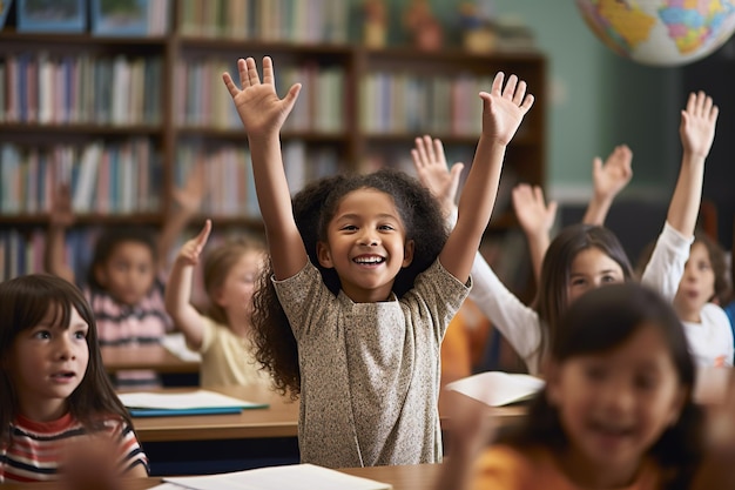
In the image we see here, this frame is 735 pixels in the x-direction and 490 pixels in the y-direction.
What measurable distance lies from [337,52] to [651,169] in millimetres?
1904

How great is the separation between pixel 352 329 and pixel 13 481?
1.98ft

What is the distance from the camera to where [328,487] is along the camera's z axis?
1543 millimetres

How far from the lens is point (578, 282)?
274 centimetres

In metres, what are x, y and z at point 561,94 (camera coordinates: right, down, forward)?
(1.08, -0.83, 6.35)

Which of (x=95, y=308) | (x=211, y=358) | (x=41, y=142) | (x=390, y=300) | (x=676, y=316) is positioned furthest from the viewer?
(x=41, y=142)

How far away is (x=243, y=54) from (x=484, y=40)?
1.27 meters

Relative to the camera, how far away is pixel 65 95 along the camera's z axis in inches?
210

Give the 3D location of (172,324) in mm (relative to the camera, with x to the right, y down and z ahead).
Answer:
(-741, 303, 4348)

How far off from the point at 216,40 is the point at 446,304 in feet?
12.2

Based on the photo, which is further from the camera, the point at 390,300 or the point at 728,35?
the point at 728,35

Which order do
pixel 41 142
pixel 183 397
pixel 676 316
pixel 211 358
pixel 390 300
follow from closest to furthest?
pixel 676 316, pixel 390 300, pixel 183 397, pixel 211 358, pixel 41 142

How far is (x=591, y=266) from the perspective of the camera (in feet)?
8.94

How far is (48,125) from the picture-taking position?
5.28 m

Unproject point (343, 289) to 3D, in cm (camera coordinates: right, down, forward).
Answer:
(-4, 8, 207)

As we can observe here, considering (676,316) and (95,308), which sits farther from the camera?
(95,308)

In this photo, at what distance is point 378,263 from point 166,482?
0.58m

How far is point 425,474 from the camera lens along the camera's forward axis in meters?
1.71

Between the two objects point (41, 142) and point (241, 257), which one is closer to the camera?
point (241, 257)

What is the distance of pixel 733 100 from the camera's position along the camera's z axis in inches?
231

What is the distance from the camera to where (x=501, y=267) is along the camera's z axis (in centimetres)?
602

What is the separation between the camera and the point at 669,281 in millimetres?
2723

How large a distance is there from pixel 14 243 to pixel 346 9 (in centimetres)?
207
